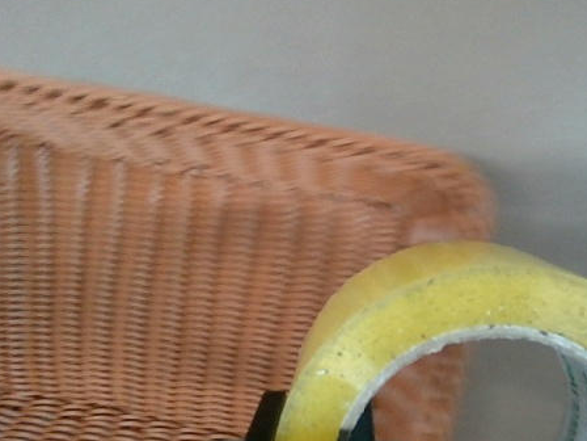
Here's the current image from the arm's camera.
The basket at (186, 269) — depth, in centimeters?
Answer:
33.1
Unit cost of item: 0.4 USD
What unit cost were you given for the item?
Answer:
0.4 USD
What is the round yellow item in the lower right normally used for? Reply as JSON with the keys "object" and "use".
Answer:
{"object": "roll of tape", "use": "sticking things together or sealing packages"}
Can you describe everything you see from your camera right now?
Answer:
I see a yellowish roll of tape close to the camera at the lower right, with dark parts of what looks like a gripper at the bottom edge. Behind it is an orange-brown woven basket, resting on a plain grey surface. The picture is a little blurry.
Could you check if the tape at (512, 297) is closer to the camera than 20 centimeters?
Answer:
Yes.
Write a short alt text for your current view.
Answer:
A roll of yellow tape held near the corner of a woven basket on a grey surface.
